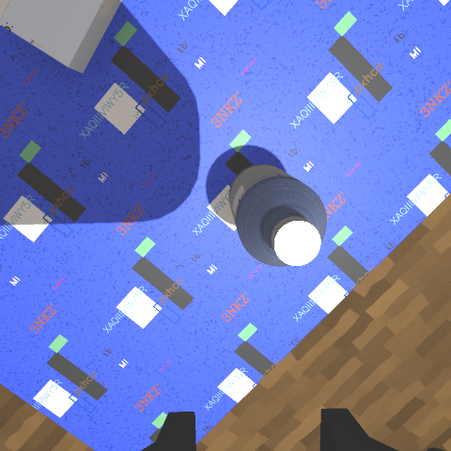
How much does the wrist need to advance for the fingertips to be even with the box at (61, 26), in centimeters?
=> 29.7cm in the pointing direction.
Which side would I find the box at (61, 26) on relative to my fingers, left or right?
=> That's left.
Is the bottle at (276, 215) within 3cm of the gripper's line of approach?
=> no
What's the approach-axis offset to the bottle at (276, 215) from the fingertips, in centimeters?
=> 19.0cm along the approach axis.
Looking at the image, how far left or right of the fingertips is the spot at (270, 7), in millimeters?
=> Best guess: 41mm right.
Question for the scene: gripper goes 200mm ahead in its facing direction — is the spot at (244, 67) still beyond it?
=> yes
